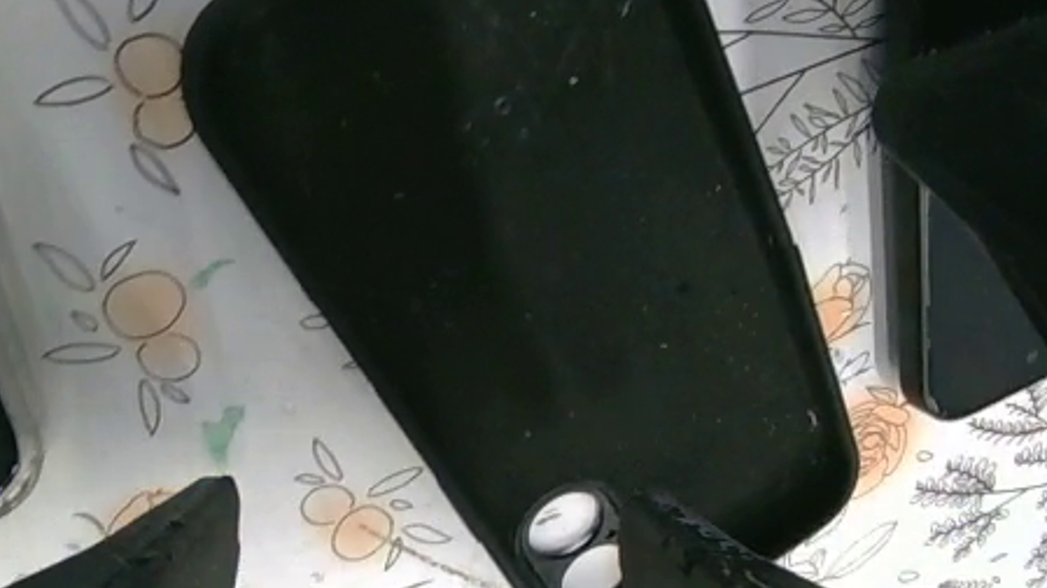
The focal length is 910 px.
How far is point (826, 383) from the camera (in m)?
0.186
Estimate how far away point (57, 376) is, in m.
0.146
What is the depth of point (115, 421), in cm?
15.2
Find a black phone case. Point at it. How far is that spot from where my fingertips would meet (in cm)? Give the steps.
Where the fingertips would meet: at (423, 502), depth ≈ 14.9 cm
Black phone case: at (469, 106), depth ≈ 14.4 cm
Ahead = object depth - fingertip depth = 14.4 - 14.9 = -0.5 cm
Right of the fingertips ≈ 0.7 cm
Down from the fingertips ≈ -6.3 cm
Straight-line distance = √(ahead² + right² + down²) = √((-0.5)² + 0.7² + (-6.3)²) = 6.4 cm
